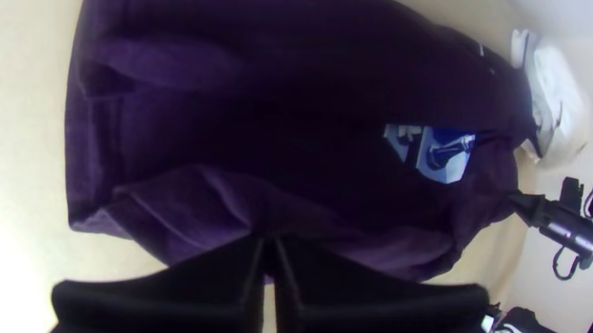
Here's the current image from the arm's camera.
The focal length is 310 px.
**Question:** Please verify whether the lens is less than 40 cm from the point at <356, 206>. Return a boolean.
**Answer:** True

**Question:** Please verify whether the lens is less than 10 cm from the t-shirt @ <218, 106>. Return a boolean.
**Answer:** False

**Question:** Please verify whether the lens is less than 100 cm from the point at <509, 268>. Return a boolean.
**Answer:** True

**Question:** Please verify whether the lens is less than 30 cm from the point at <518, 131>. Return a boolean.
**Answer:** False

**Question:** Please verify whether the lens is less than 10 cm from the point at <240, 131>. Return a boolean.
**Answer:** False

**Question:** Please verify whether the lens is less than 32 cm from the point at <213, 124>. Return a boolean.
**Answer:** True

